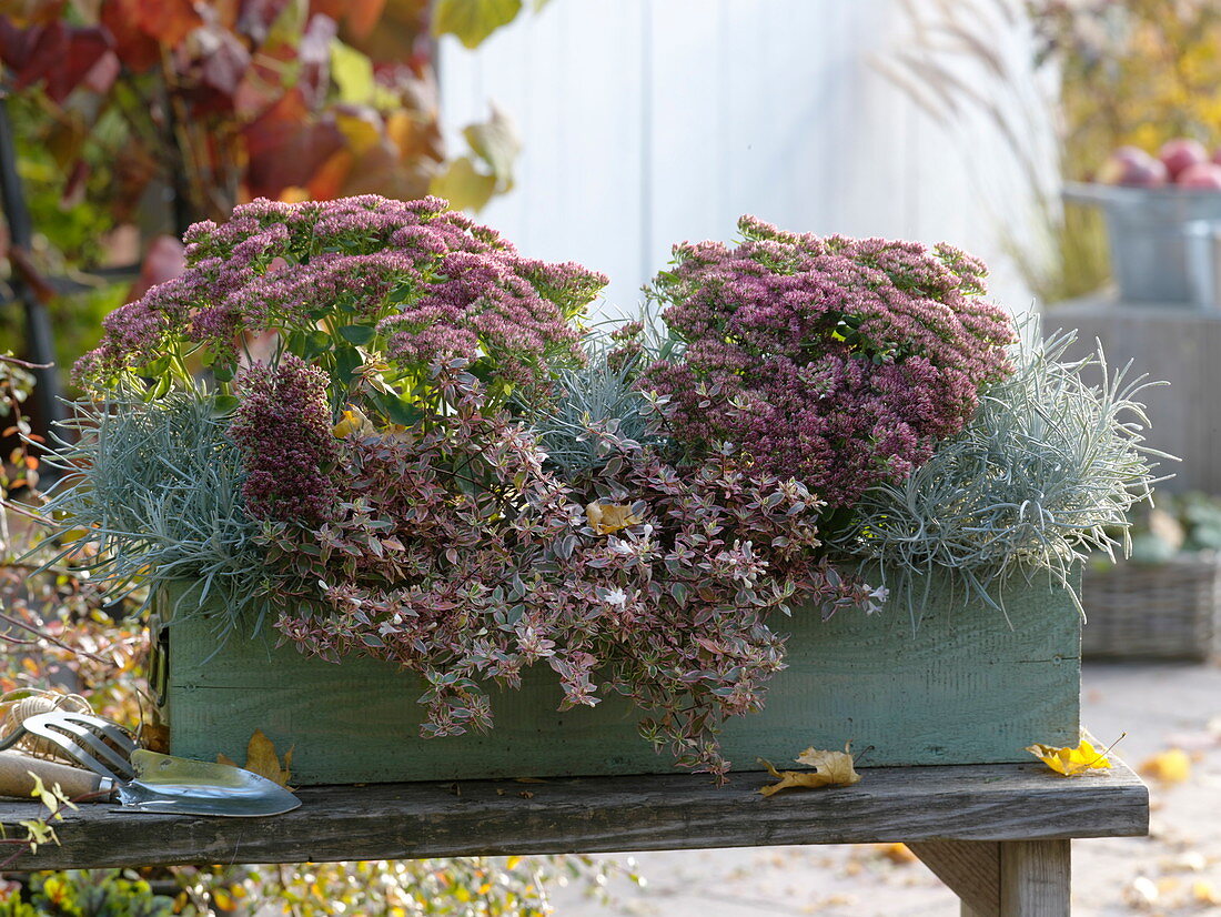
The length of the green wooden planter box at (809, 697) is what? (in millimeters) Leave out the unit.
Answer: 599
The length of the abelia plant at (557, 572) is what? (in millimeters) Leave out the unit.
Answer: 377
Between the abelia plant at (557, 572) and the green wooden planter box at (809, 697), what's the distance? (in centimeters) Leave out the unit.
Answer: 21.1
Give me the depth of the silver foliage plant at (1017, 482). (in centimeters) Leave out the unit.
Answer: 137.5
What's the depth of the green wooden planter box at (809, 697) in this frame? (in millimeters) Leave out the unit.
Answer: 1382
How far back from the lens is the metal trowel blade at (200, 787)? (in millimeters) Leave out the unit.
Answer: 1299
